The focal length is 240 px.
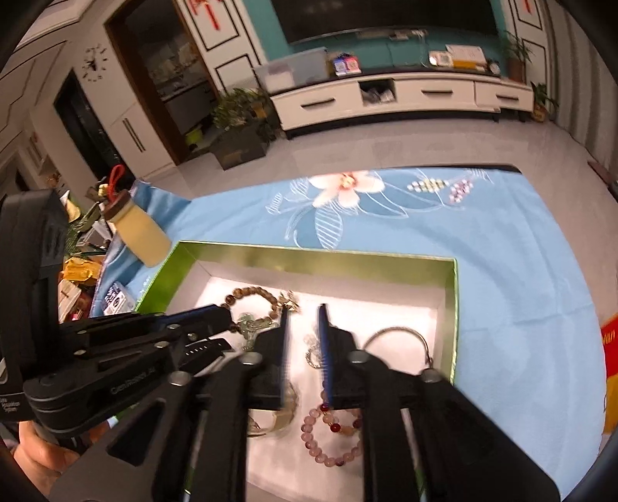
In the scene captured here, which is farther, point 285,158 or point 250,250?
point 285,158

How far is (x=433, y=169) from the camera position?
0.995 feet

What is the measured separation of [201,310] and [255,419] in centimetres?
11.1

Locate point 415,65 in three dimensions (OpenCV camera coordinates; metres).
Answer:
(0.788, -1.335, 1.182)

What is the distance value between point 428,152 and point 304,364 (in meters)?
1.316

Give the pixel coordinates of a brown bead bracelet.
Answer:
(250,291)

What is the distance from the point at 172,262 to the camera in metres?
0.239

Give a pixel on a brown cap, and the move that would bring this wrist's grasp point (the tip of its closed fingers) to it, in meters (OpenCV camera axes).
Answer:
(117, 205), offset (-0.298, -0.109, 0.155)

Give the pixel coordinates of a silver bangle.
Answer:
(402, 332)

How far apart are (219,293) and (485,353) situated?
28.9 centimetres

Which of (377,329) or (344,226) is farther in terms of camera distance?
(344,226)

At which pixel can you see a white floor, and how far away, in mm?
(479, 140), 1067 mm

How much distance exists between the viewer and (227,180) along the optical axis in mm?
1523

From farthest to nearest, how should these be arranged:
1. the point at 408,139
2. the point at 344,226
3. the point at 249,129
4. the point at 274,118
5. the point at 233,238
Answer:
the point at 274,118 > the point at 249,129 > the point at 408,139 > the point at 233,238 > the point at 344,226

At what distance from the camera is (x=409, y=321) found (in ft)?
0.607

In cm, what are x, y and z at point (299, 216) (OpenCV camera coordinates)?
(-0.8, -4.8, 32.5)

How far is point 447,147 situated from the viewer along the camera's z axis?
109.9cm

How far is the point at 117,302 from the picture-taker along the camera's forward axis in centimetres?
28.4

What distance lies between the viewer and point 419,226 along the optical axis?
0.252 m

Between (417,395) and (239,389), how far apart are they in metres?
0.059

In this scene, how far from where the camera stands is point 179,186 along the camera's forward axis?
5.971 ft
